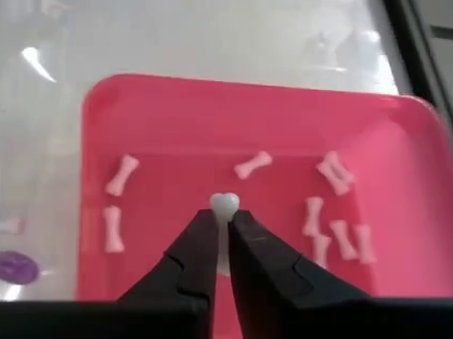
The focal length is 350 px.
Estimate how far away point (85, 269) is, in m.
0.148
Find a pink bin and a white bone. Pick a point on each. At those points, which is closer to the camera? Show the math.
Pink bin: pixel (177, 107), depth: about 17.4 cm
White bone: pixel (224, 204), depth: about 10.5 cm
Depths: 10.5 < 17.4
Closer: white bone
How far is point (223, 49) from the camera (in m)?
0.255
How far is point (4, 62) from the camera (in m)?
0.214
